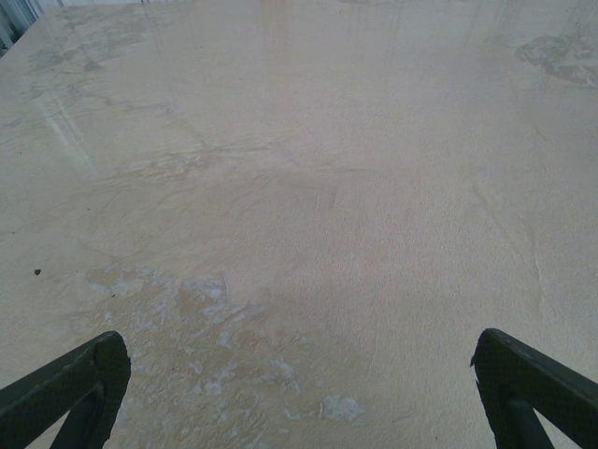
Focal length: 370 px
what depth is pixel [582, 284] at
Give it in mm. 170mm
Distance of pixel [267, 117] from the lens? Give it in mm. 256mm
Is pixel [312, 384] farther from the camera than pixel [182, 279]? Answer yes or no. no
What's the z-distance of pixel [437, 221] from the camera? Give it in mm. 195mm
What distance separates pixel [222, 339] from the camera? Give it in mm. 160mm
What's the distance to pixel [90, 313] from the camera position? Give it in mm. 169mm
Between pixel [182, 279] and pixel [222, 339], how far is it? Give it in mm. 38mm
